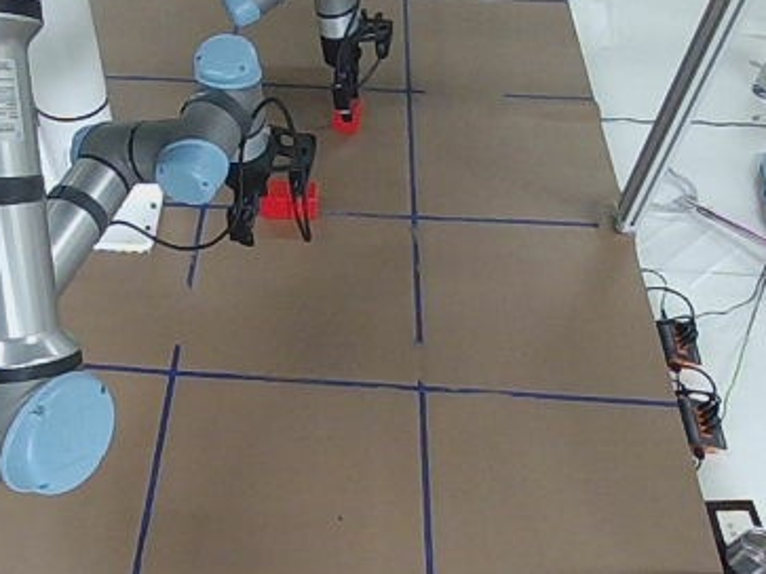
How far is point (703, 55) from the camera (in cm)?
115.4
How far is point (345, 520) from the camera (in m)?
1.107
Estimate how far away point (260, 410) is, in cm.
121.6
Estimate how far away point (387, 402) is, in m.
1.226
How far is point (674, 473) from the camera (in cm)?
114.6
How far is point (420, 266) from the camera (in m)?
1.396
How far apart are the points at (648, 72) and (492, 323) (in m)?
1.051
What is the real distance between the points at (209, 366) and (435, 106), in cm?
84.2
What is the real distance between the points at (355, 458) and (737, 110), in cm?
142.2
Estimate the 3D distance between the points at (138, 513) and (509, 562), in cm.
52.3
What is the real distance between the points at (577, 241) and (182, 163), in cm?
86.6
